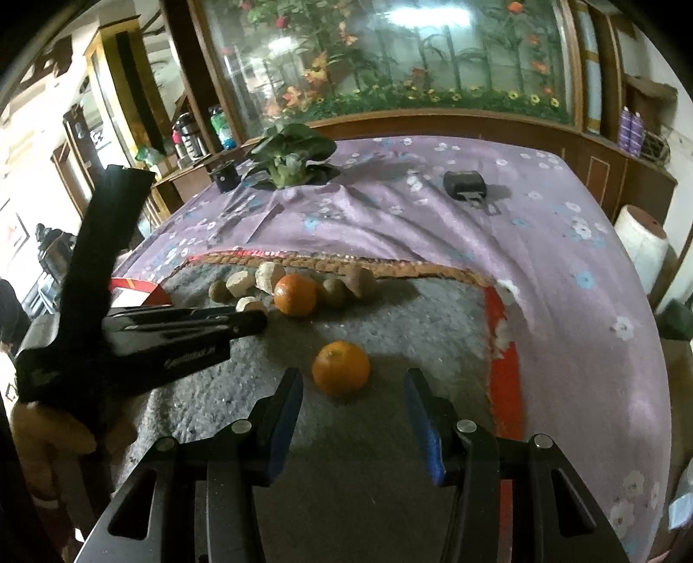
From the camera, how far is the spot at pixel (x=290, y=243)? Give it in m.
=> ~0.285 metres
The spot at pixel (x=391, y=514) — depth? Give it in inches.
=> ~4.1 inches
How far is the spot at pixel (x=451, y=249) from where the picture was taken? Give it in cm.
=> ~22.8 centimetres
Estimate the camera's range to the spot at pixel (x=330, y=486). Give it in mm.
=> ~122 millimetres
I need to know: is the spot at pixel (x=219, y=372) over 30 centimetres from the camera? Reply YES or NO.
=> NO
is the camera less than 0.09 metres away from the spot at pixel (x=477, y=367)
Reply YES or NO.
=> NO
